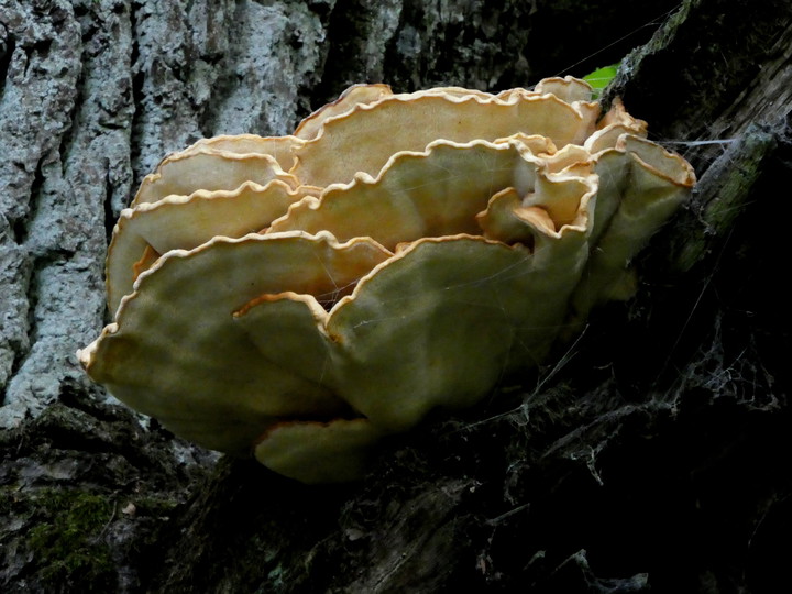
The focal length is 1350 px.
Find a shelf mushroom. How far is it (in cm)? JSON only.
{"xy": [373, 266], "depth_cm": 69.1}
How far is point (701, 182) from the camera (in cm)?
73.2
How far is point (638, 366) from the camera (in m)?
0.732
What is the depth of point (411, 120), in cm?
72.5
